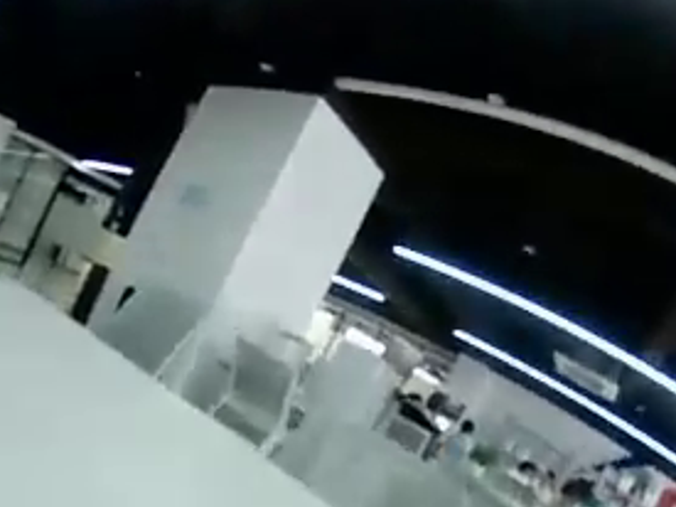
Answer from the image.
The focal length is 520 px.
[request] Looking at this photo, what's the depth of the surface at (217, 227) (feet)?
[reply] 10.4
[request] Looking at this photo, what's the depth of the surface at (569, 461) (feet)?
[reply] 16.5
[request] Looking at this photo, what's the depth of the surface at (625, 454) (feet)?
[reply] 15.9
[request] Looking at this photo, what's the depth of the surface at (416, 141) (feet)?
[reply] 11.6
[request] Looking at this photo, what's the depth of the surface at (72, 247) (feet)?
[reply] 18.3
[request] Looking at this photo, what's the depth of the surface at (554, 412) (feet)?
[reply] 17.3
[request] Is the surface at (94, 390) at less than 1 foot from the camera? Return a boolean.
[reply] False
